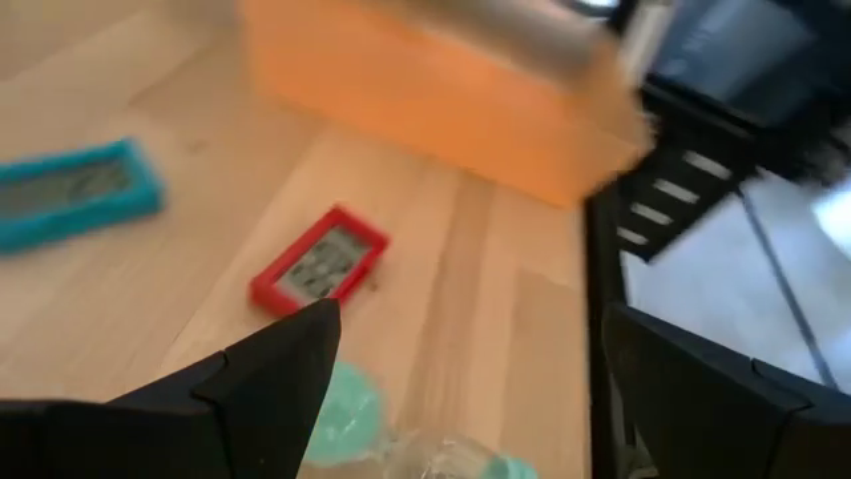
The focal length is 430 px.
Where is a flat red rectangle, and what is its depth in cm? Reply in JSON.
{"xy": [319, 260], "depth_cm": 20.0}
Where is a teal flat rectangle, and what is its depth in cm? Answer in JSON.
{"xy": [73, 193], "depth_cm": 17.7}
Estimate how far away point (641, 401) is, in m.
0.089
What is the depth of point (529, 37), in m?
0.401
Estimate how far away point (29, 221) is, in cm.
16.3
